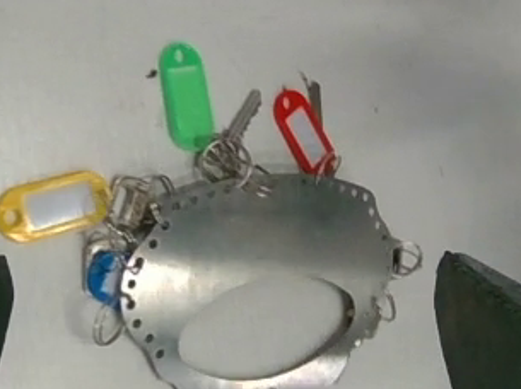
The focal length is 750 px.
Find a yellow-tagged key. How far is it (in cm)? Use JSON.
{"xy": [52, 205], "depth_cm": 29.4}
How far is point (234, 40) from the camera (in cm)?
36.0
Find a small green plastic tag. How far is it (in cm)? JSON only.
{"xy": [181, 69], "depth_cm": 33.5}
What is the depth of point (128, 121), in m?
0.320
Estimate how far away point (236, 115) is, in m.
0.359
